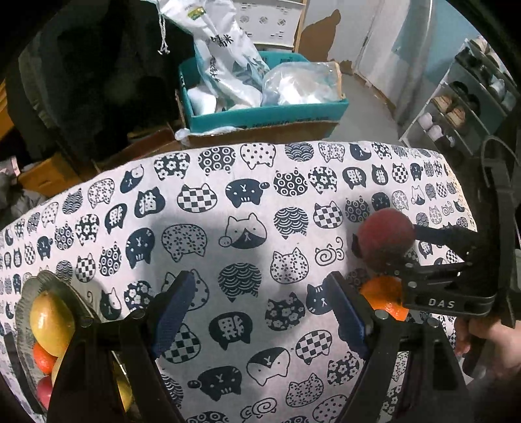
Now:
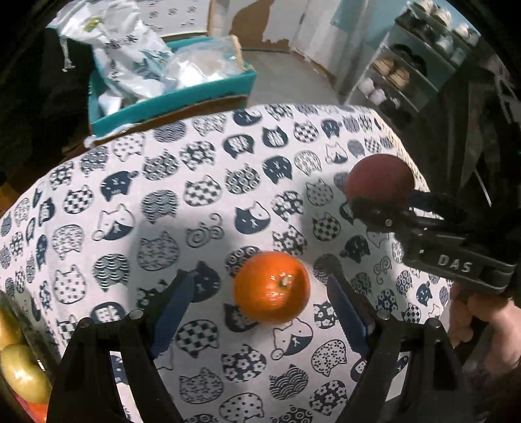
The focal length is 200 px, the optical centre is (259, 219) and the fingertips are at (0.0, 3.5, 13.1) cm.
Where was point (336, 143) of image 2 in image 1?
[418, 186]
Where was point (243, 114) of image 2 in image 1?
[357, 148]
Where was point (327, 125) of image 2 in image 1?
[413, 168]
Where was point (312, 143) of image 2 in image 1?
[403, 184]
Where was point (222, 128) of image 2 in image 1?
[341, 157]
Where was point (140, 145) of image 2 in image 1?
[270, 157]
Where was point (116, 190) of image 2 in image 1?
[245, 198]
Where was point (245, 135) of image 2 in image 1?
[359, 169]
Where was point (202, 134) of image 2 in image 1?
[326, 160]
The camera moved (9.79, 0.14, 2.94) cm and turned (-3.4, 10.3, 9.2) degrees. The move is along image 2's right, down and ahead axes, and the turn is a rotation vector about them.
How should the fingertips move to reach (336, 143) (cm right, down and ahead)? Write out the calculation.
Match in image 1: (418, 186)
Lens distortion: too large to triangulate
Depth by eye ~ 28.5 cm
Right of the camera ~ 12.4 cm
Down from the camera ~ -12.2 cm
Offset = (right, down, depth) - fingertips = (12.4, -12.2, 28.5) - (0.0, 3.5, 13.1) = (12.4, -15.7, 15.4) cm
Between the fingers? no
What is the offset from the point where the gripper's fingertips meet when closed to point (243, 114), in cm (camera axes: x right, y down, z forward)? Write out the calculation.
Match in image 1: (357, 148)
Lens distortion: too large to triangulate
Depth by eye ~ 23.8 cm
Right of the camera ~ -2.0 cm
Down from the camera ~ -13.9 cm
Offset = (right, down, depth) - fingertips = (-2.0, -13.9, 23.8) - (0.0, 3.5, 13.1) = (-2.0, -17.4, 10.7) cm
Between the fingers? no
